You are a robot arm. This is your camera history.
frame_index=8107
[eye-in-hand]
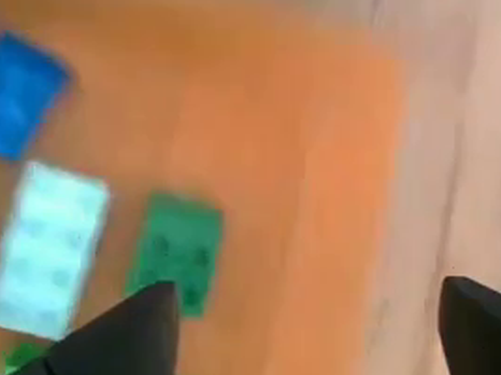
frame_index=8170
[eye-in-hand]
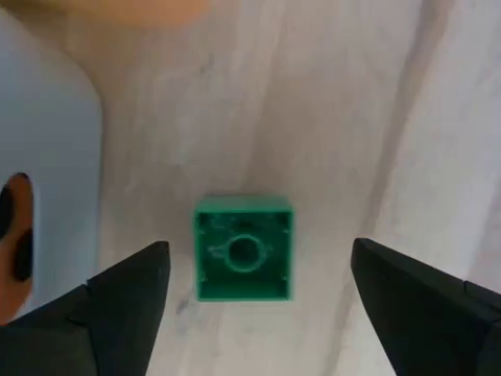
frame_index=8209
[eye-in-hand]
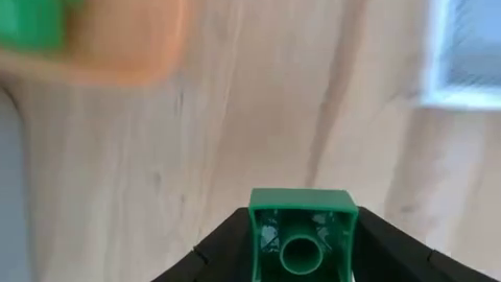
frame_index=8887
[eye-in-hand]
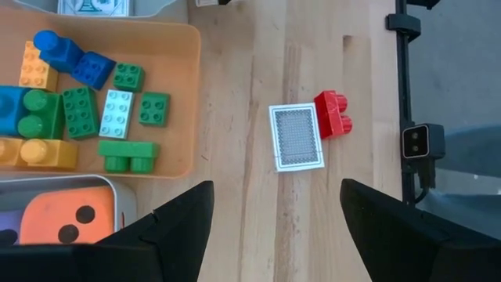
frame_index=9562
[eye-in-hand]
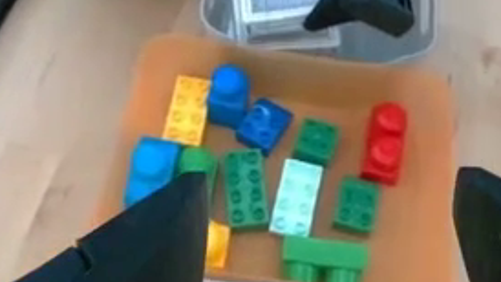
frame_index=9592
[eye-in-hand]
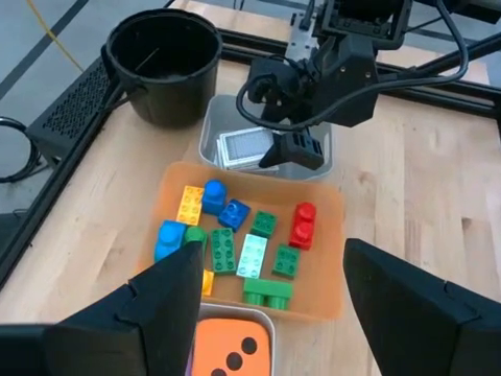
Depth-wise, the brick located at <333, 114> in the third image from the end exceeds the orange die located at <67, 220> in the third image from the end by 10.3 centimeters.
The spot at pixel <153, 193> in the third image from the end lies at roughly 33.1 centimeters from the camera.
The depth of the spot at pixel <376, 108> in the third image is 16.7 centimeters.
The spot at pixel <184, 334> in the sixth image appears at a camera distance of 8.4 centimeters.
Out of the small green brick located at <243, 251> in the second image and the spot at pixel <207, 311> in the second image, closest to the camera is the small green brick located at <243, 251> in the second image.
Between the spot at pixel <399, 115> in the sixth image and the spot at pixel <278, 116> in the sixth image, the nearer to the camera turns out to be the spot at pixel <278, 116> in the sixth image.
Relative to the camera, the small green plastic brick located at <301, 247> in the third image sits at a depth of 10.1 centimeters.
